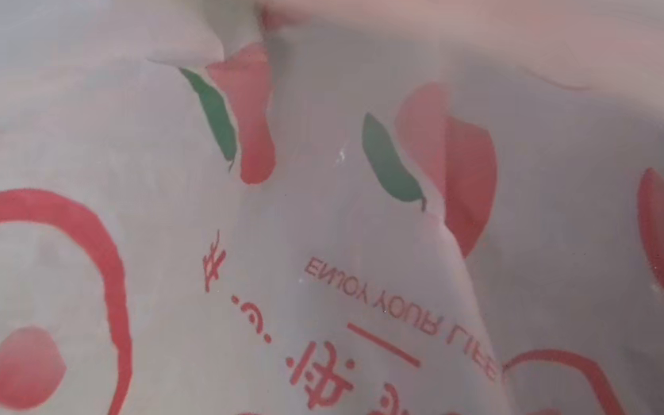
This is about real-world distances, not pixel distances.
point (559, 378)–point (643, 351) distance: 29 millimeters
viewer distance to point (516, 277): 220 millimeters
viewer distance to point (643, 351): 219 millimeters
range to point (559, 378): 215 millimeters
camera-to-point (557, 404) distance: 214 millimeters
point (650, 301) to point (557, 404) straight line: 47 millimeters
